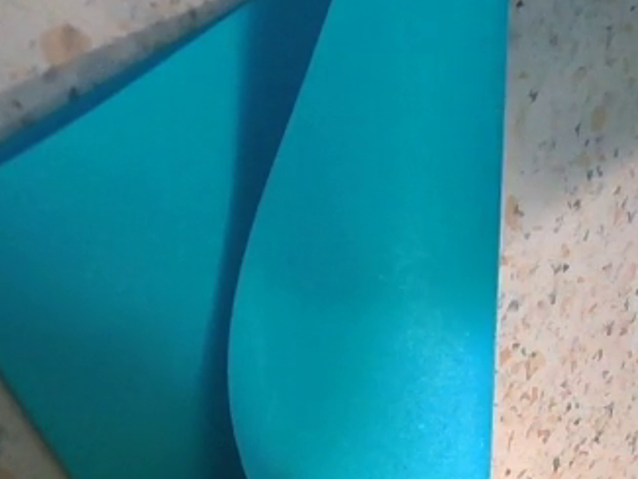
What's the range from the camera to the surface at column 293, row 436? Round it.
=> 0.09 meters
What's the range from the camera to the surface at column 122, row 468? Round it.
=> 0.07 meters
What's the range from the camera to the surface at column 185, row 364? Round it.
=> 0.07 meters
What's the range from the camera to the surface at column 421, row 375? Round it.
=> 0.10 meters
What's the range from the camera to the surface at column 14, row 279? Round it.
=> 0.06 meters
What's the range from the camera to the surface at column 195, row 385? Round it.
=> 0.08 meters
